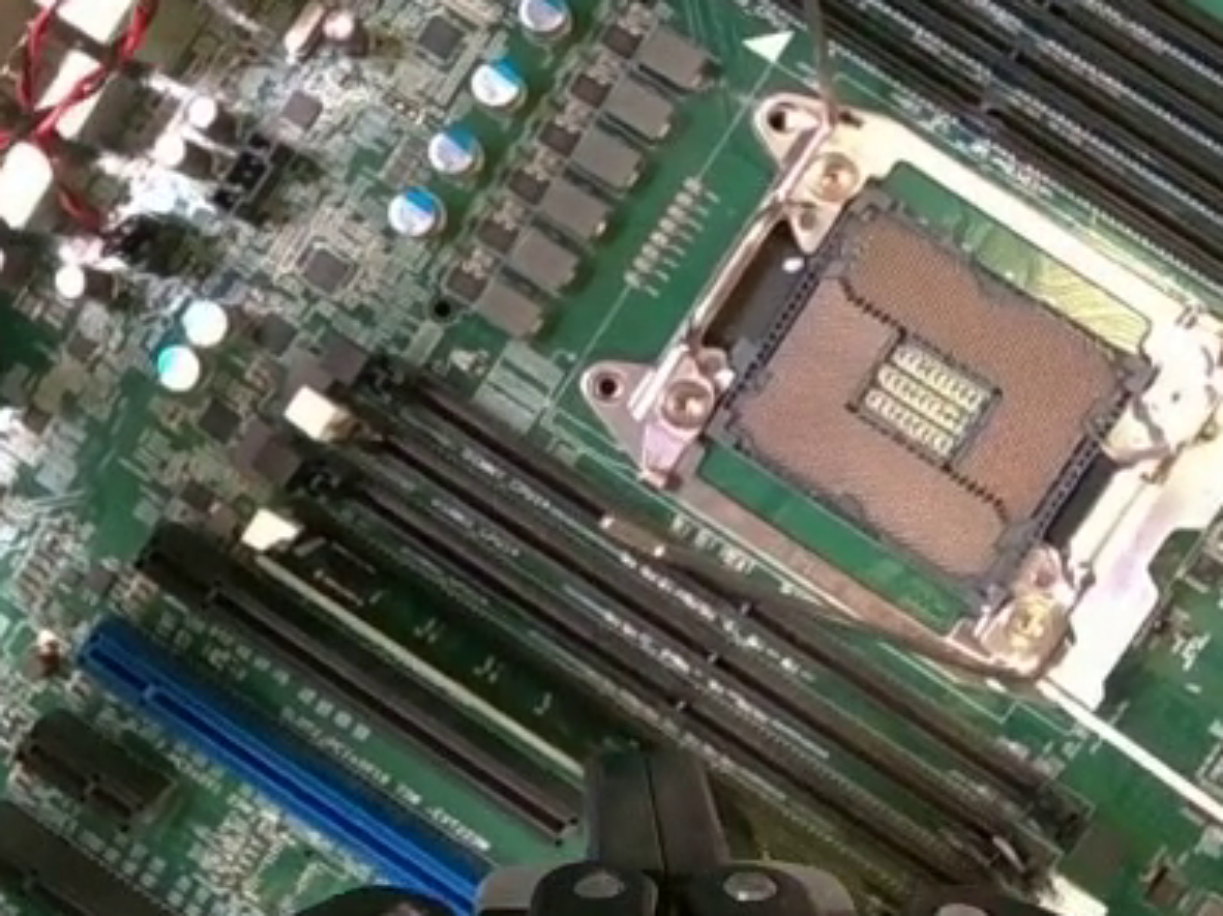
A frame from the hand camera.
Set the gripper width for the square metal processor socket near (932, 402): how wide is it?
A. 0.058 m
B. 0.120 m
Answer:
A. 0.058 m
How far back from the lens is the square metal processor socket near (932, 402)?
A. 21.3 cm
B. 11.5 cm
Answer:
A. 21.3 cm
